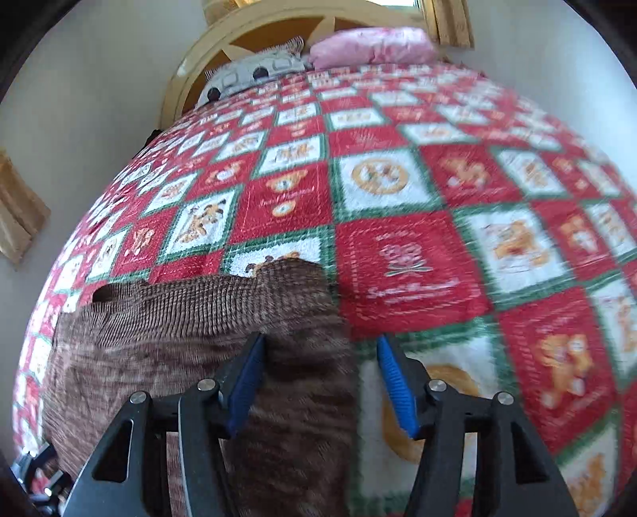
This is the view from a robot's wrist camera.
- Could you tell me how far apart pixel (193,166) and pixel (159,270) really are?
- 23.4cm
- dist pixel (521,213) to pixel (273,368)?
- 22.4cm
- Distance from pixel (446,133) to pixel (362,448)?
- 34.2cm
